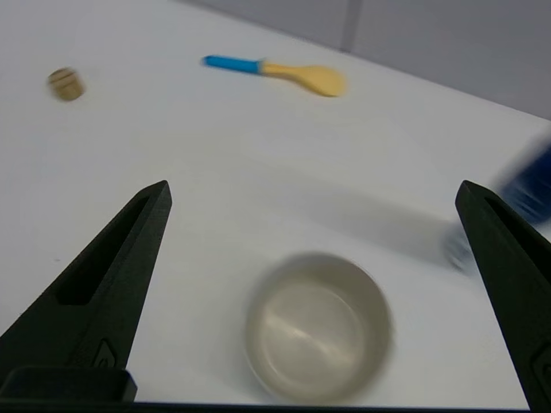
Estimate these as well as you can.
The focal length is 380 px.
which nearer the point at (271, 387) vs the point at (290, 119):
The point at (271, 387).
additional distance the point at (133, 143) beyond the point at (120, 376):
14.4 inches.
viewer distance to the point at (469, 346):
12.8 inches.
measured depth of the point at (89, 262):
3.5 inches.
